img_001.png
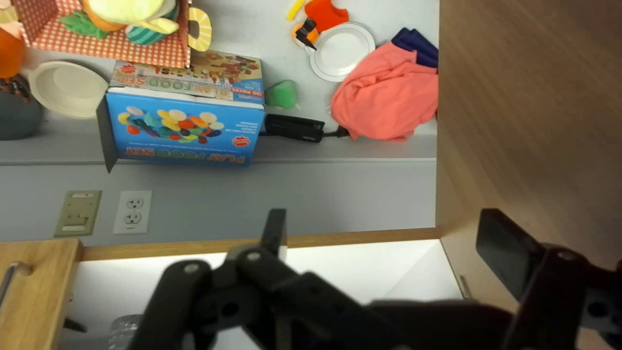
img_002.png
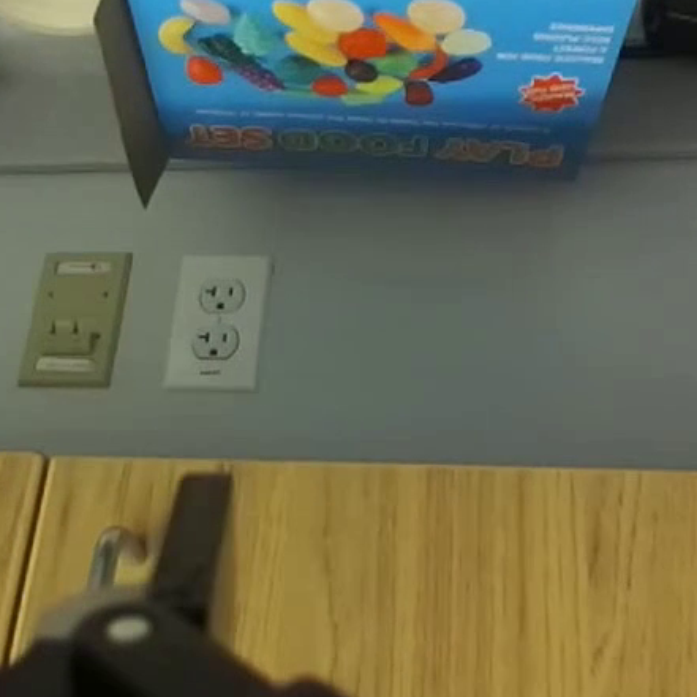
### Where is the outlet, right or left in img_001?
Left

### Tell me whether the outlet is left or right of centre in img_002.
Left

